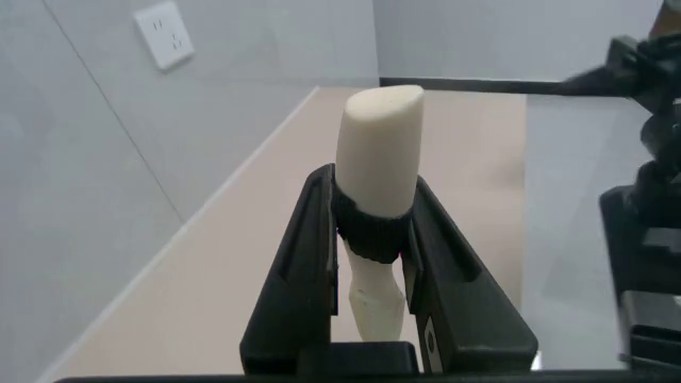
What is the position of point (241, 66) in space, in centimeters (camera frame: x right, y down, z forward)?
(-22.7, -30.2, 79.7)

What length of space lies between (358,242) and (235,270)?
22.57 inches

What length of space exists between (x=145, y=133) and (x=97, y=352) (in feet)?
1.173

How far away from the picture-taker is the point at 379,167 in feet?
0.261

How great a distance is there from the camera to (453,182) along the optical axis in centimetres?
74.2

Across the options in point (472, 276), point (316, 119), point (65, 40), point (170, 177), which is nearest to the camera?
point (472, 276)

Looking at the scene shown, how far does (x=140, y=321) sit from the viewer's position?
1.837ft

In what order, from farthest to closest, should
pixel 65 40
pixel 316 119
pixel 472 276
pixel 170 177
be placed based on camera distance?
1. pixel 316 119
2. pixel 170 177
3. pixel 65 40
4. pixel 472 276

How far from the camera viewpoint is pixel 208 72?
70.7cm

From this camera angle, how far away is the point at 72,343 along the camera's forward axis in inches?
20.63

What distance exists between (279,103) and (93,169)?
53.8cm

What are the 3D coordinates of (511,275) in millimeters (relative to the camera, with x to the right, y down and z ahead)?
(272, 124, 542)

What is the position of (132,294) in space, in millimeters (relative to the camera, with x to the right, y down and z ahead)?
(-364, 172, 604)

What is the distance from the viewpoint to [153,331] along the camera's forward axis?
542mm

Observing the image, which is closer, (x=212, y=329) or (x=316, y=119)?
(x=212, y=329)

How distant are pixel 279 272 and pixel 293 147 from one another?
0.888 meters

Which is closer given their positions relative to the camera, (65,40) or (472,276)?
(472,276)

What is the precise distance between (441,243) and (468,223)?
1.959 ft

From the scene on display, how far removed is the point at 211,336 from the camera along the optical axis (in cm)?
52.1

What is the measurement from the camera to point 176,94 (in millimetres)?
639

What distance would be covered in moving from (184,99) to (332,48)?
692 mm

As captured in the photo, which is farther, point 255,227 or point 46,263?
point 255,227

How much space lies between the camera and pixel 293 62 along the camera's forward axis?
1003mm
